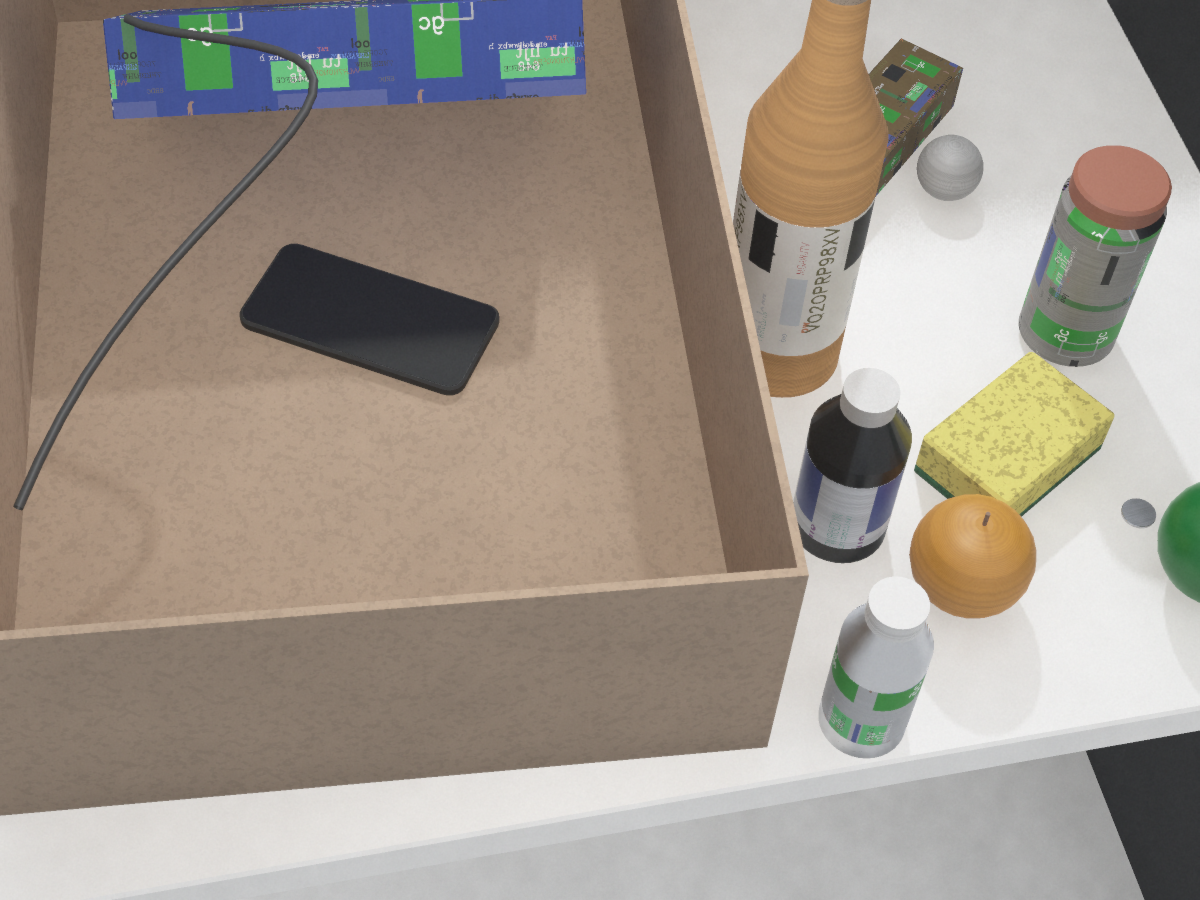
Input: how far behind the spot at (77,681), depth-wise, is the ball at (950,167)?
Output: 0.347 m
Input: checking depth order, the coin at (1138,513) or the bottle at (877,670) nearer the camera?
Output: The bottle
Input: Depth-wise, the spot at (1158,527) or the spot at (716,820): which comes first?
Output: The spot at (1158,527)
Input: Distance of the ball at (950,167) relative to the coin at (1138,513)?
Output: 0.260 m
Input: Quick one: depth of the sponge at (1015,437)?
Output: 1.090 m
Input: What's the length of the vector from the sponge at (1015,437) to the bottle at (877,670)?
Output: 0.219 m
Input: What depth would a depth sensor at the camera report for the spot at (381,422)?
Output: 1.117 m
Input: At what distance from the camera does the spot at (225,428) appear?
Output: 1.109 m
